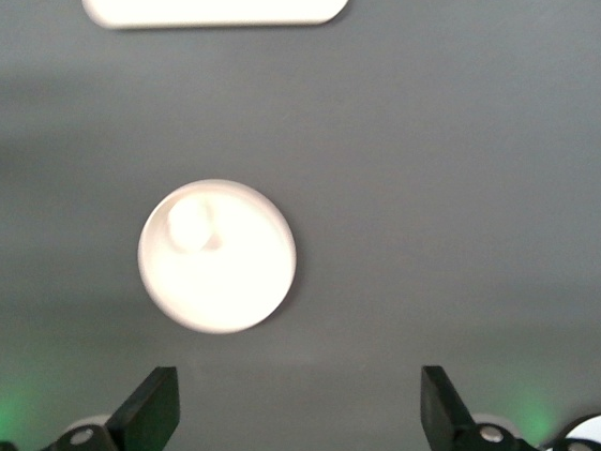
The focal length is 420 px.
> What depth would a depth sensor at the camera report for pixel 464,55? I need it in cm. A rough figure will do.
49
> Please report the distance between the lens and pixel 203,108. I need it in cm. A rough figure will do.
52
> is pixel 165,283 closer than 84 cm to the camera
yes
